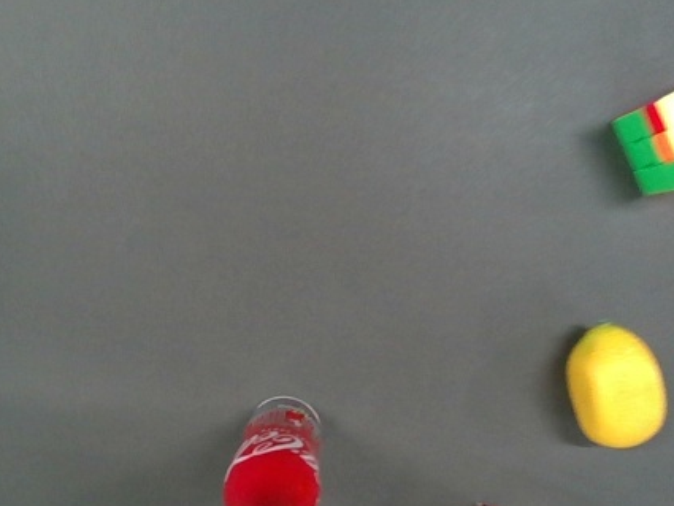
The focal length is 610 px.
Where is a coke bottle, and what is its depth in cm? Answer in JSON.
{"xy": [270, 486], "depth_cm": 30.8}
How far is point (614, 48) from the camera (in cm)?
40.3
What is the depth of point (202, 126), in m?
0.411
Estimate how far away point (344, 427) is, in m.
0.436
